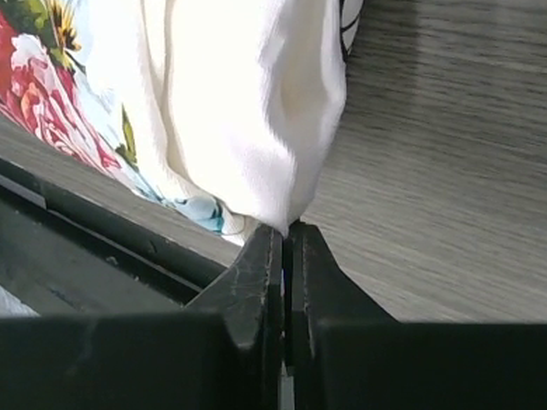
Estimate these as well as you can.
### Estimate the distance from the camera to point [216, 58]. (Unit: centimetres)
12.1 cm

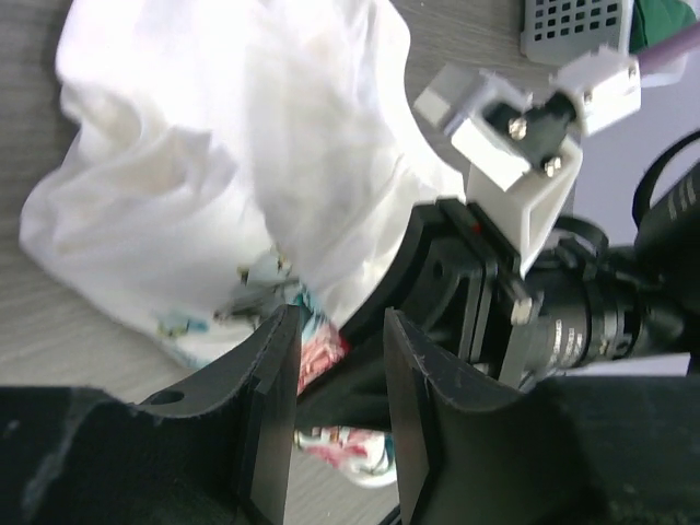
### Estimate the distance from the camera to point [140, 185]. (Unit: centimetres)
16.9 cm

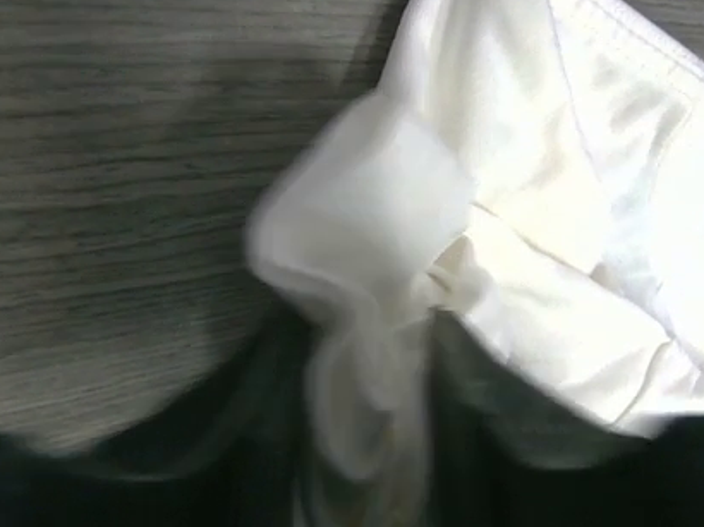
### Estimate the distance from the camera to point [182, 0]. (Unit: centimetres)
12.1 cm

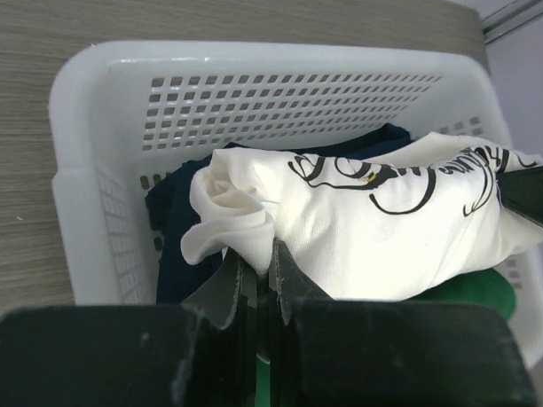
### Estimate the distance from the camera to point [377, 101]. (Unit: centimetres)
28.4 cm

